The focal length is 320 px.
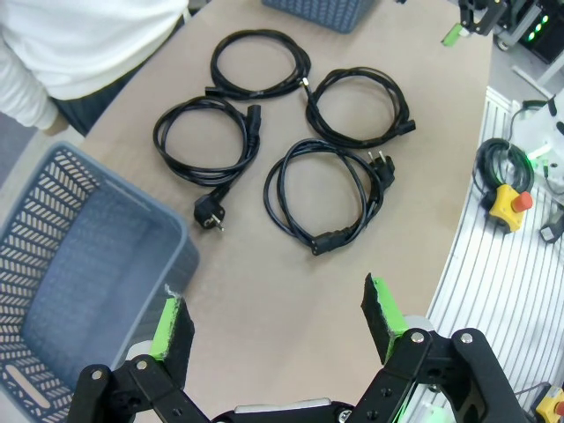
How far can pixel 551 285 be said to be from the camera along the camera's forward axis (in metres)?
0.57

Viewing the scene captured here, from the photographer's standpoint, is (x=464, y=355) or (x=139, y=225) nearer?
(x=464, y=355)

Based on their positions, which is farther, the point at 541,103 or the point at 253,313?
the point at 541,103

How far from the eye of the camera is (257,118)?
0.45m

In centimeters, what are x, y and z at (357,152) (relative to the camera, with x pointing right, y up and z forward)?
(11.1, 9.8, 47.1)

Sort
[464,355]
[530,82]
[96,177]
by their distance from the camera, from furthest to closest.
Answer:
[530,82] > [96,177] > [464,355]

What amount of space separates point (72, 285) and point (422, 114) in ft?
2.05

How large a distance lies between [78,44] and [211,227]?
1.205ft

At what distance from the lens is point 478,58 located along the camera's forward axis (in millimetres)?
566

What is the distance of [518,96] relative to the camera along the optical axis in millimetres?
1606

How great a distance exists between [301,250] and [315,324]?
0.327 feet

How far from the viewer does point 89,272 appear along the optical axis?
0.39 m

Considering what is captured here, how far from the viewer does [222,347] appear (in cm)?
38.2

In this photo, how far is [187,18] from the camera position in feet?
1.77

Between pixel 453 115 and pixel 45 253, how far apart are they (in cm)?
70.8

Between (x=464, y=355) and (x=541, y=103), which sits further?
(x=541, y=103)

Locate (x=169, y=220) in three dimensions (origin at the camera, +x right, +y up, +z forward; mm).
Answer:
(-122, -5, 328)

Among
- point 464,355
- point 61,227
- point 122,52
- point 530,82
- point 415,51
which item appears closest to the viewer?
point 464,355

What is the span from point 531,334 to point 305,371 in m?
0.57

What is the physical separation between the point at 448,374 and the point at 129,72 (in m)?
0.63

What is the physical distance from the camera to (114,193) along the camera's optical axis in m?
0.40

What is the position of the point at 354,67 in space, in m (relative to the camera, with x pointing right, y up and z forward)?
(0.122, 0.257, 0.504)

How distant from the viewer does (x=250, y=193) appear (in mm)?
442
